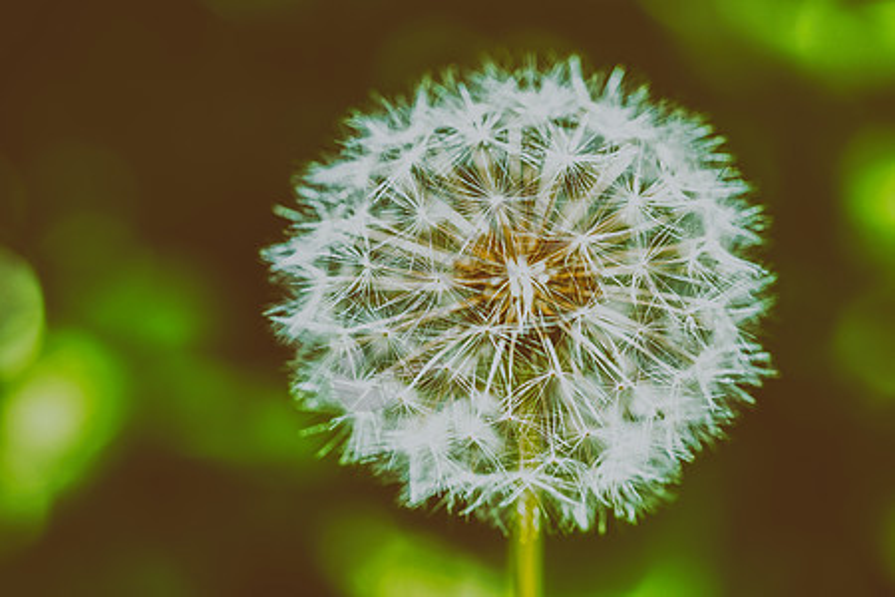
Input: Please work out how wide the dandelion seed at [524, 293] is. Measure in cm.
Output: Probably around 4.5cm.
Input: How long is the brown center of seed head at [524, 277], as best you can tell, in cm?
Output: It measures roughly 1.3cm.
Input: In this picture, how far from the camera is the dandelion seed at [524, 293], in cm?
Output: The camera is 9.9cm from the dandelion seed at [524, 293].
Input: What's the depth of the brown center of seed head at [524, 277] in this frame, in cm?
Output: Estimated at 9.9cm.
